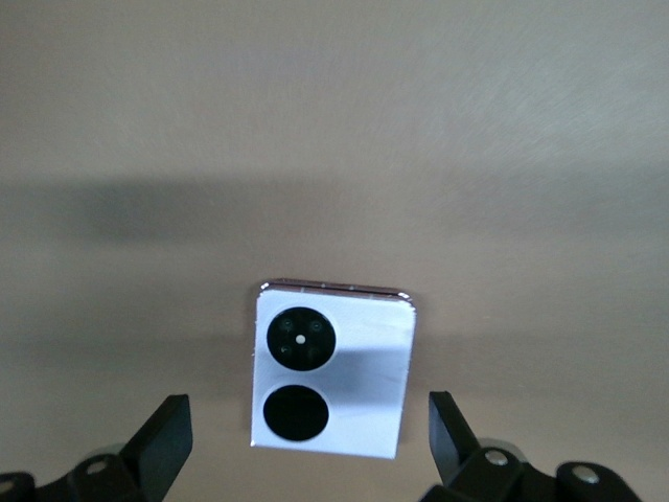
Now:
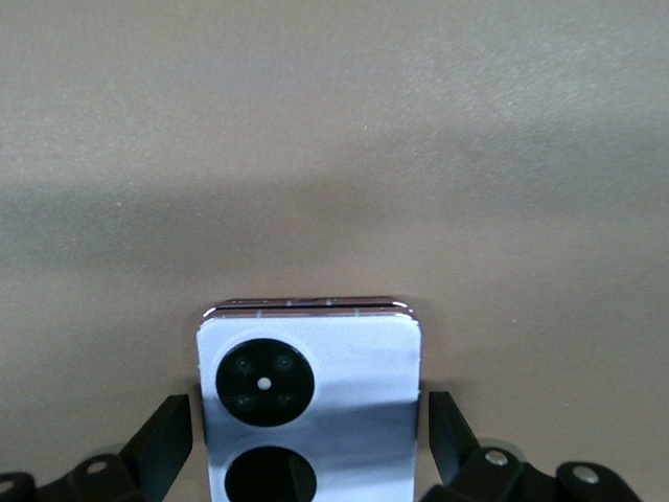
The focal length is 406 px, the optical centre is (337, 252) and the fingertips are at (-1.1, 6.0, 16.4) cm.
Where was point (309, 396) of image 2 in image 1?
[331, 352]
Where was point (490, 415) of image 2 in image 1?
[461, 387]
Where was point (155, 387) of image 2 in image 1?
[219, 336]
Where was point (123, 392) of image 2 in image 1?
[196, 337]
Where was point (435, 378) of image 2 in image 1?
[422, 352]
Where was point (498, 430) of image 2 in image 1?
[467, 398]
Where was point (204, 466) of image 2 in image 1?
[249, 394]
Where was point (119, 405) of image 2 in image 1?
[191, 346]
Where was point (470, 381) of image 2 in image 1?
[450, 358]
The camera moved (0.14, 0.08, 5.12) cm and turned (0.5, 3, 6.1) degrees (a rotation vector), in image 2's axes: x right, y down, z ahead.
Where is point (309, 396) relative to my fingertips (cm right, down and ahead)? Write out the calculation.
In image 1: (331, 352)
Lens distortion: small
Without the rotation = (331, 352) rotated by (-0.5, -3, -6.1) degrees = (321, 357)
Shift in y = 357 - 396 = -39 px
Pixels from centre = 357 - 252 = 105 px
Depth = (focal length * move down - pixels from centre * move ahead) / shift = (406 * 0.08 - 105 * 5.12) / (-39) = (32.48 - 537.6) / (-39) = -505.12 / (-39) = 13.0 cm
Right of the camera = (x - centre x) * depth / focal length = (309 - 337) * 13.0 / 406 = -0.9 cm
Down from the camera = (y - centre y) * depth / focal length = (396 - 252) * 13.0 / 406 = 4.6 cm
From the fingertips = (right, down, depth) - fingertips = (-0.9, 4.6, 13.0) - (-1.1, 6.0, 16.4) = (0.2, -1.4, -3.4) cm
Would closing now pinch that exact spot? maybe
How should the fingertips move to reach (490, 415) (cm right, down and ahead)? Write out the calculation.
In image 1: (461, 387)
Lens distortion: small
Without the rotation = (461, 387) rotated by (-0.5, -3, -6.1) degrees = (452, 376)
Shift in y = 376 - 415 = -39 px
Pixels from centre = 376 - 252 = 124 px
Depth = (focal length * move down - pixels from centre * move ahead) / shift = (406 * 0.08 - 124 * 5.12) / (-39) = (32.48 - 634.88) / (-39) = -602.4 / (-39) = 15.4 cm
Right of the camera = (x - centre x) * depth / focal length = (490 - 337) * 15.4 / 406 = 5.8 cm
Down from the camera = (y - centre y) * depth / focal length = (415 - 252) * 15.4 / 406 = 6.2 cm
From the fingertips = (right, down, depth) - fingertips = (5.8, 6.2, 15.4) - (-1.1, 6.0, 16.4) = (6.9, 0.2, -1.0) cm
Would closing now pinch that exact spot? no
